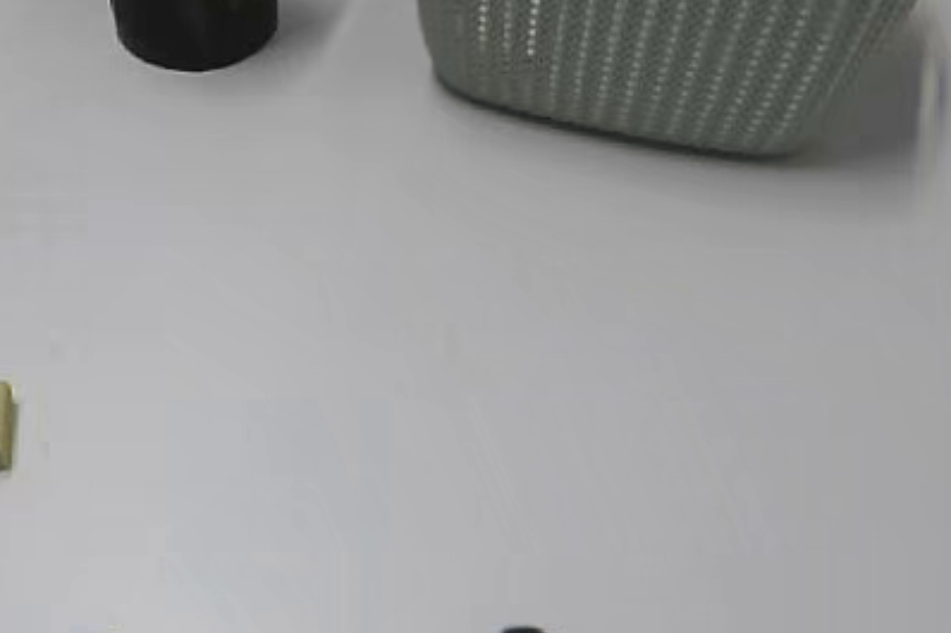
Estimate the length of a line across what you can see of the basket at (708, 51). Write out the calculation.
True size: about 16.5 cm
Edges: (433, 54), (866, 54)
Apparent size = 866 - 433 = 433 px
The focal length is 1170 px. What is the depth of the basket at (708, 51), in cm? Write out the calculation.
Depth = focal length * true size / apparent size = 1170 * 16.5 / 433 = 44.6 cm
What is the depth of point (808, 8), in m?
0.42
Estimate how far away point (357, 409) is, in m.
0.41
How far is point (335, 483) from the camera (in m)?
0.39
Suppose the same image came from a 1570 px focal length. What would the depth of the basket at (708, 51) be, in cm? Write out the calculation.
Depth = focal length * true size / apparent size = 1570 * 16.5 / 433 = 59.8 cm
